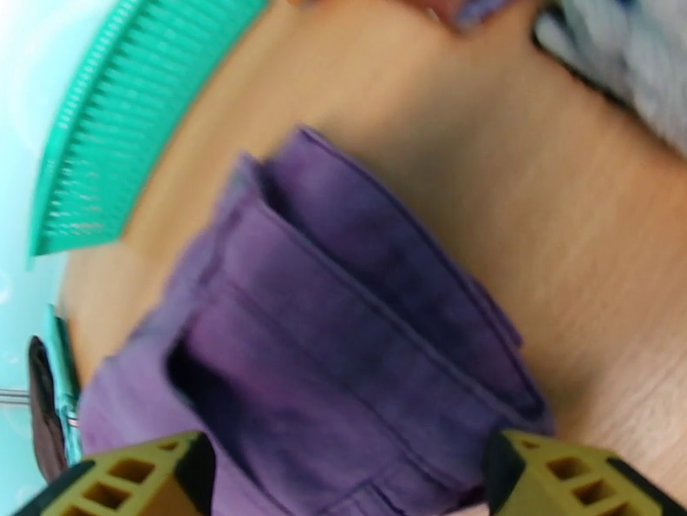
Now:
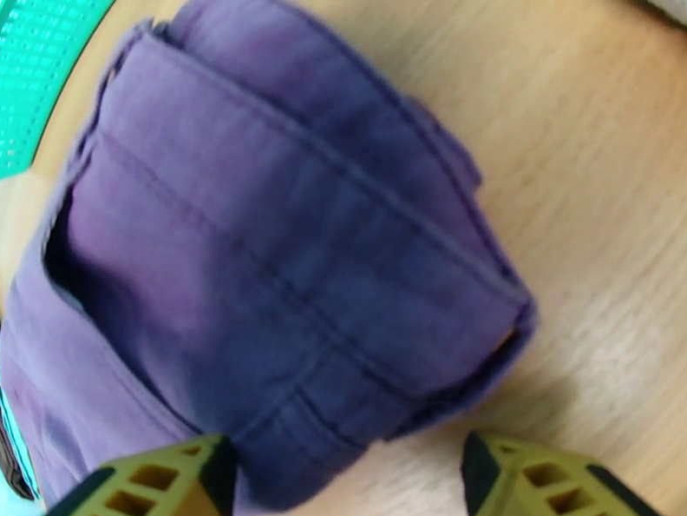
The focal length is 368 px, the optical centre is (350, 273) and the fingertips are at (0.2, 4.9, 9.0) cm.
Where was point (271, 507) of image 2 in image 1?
out of view
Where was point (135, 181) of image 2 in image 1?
[261, 325]
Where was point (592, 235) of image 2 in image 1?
[603, 377]
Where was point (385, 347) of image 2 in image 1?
[442, 462]
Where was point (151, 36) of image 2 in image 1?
[263, 200]
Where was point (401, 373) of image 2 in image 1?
[453, 479]
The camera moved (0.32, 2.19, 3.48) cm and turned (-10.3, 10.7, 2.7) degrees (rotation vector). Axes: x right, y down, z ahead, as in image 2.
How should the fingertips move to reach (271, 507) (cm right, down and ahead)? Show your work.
In image 1: out of view, so can't triangulate
Estimated depth ≈ 9.5 cm
Right of the camera ≈ -2.5 cm
Down from the camera ≈ 7.4 cm
From the fingertips = (right, down, depth) − fingertips = (-2.5, 7.4, 9.5) − (0.2, 4.9, 9.0) = (-2.7, 2.5, 0.5) cm
Between the fingers? no
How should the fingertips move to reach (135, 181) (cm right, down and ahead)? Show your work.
In image 1: (261, 325)
Lens distortion: too large to triangulate
Estimated depth ≈ 8.5 cm
Right of the camera ≈ -5.9 cm
Down from the camera ≈ -2.5 cm
From the fingertips = (right, down, depth) − fingertips = (-5.9, -2.5, 8.5) − (0.2, 4.9, 9.0) = (-6.1, -7.4, -0.5) cm
Between the fingers? no
